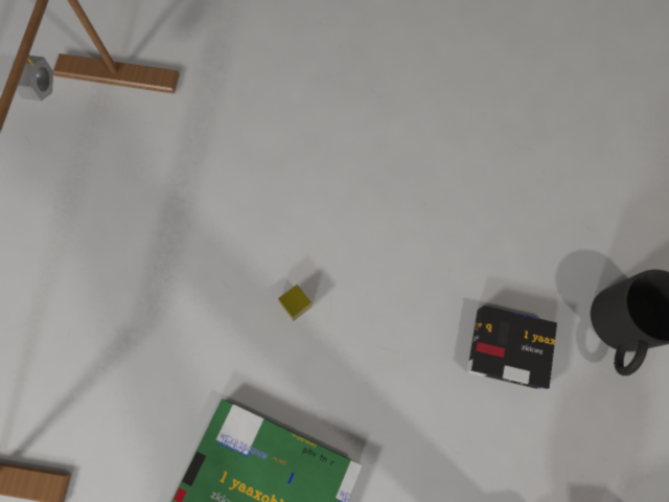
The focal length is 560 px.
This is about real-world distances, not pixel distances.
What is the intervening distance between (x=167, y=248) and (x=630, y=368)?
53.5 cm

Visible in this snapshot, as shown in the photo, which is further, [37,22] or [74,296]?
[74,296]

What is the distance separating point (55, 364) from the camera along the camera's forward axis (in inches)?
24.81

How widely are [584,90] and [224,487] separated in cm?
66.5

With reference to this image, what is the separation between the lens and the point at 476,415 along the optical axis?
62.3 centimetres

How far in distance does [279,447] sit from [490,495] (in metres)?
0.23

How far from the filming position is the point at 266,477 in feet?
1.90

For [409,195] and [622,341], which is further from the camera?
[409,195]

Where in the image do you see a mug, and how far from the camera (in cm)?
(642,311), 65.7 cm

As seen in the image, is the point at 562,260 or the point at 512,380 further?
the point at 562,260

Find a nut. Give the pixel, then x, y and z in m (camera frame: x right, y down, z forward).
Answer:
[36, 80], at (-0.300, -0.172, 0.559)

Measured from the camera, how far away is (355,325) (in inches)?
25.57

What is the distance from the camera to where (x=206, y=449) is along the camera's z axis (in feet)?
1.92

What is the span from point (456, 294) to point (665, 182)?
313mm

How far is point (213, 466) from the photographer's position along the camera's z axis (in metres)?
0.58

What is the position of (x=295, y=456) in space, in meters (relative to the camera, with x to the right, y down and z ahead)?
(-0.041, 0.216, 0.586)

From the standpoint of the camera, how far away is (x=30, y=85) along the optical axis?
553mm

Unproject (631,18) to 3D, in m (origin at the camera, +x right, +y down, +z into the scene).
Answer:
(0.417, -0.326, 0.781)

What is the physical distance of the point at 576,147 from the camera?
0.72 meters

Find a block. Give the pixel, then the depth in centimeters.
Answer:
(295, 302), 62.8 centimeters

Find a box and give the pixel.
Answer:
(512,347)
